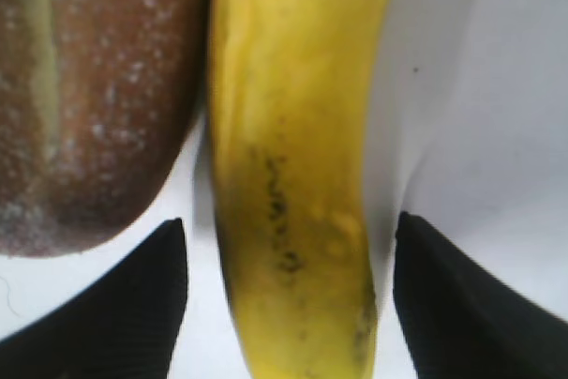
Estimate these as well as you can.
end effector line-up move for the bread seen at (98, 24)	0.028 m left, then 0.062 m up
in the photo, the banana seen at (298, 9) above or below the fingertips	Above
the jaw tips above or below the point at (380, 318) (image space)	Above
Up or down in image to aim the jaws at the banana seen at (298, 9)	Up
